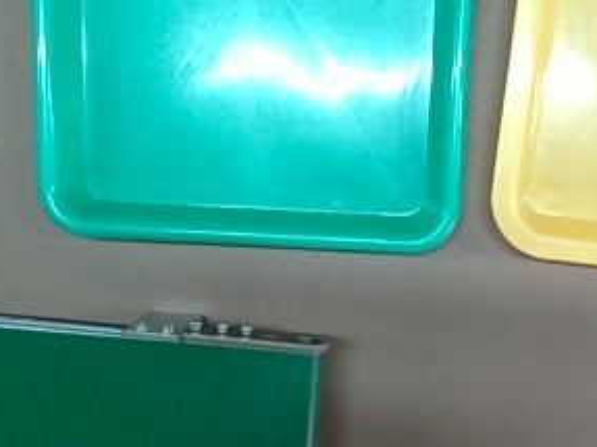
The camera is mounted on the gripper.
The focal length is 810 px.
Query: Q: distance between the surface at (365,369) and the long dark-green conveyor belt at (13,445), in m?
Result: Looks like 0.214 m.
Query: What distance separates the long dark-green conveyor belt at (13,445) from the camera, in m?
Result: Estimated at 0.471 m.
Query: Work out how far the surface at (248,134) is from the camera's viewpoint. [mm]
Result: It's about 512 mm away.
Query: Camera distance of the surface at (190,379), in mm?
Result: It's about 456 mm away.
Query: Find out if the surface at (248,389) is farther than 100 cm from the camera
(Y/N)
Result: N.
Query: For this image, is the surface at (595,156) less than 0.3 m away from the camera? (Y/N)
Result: N.
